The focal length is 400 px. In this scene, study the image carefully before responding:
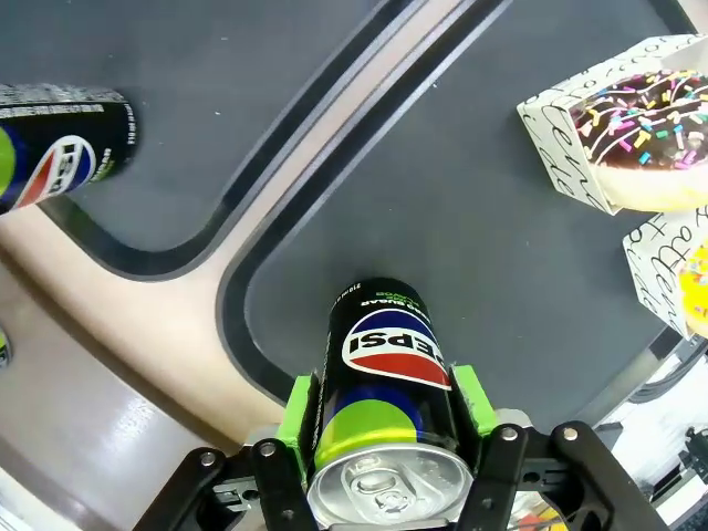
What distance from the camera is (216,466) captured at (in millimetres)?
94

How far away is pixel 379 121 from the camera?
0.606ft

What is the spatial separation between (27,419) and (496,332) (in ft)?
1.330

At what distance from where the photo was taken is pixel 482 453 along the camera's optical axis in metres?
0.098

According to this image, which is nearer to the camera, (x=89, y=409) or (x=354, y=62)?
(x=354, y=62)

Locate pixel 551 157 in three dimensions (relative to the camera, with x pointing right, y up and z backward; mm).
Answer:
(96, 55, -174)

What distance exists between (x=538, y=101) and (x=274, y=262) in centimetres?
15.6

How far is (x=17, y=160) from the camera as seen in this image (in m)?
0.099

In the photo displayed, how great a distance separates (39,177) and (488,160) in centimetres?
20.2

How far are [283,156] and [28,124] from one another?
121 millimetres

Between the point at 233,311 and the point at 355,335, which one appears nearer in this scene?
the point at 355,335

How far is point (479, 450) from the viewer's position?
0.101 metres

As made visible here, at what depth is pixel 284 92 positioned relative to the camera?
17.8 centimetres

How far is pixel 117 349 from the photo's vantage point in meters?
0.234

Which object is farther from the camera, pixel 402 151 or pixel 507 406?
pixel 507 406

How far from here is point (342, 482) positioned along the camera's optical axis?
0.104 meters

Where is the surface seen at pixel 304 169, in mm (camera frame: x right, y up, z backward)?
(-24, 50, -194)
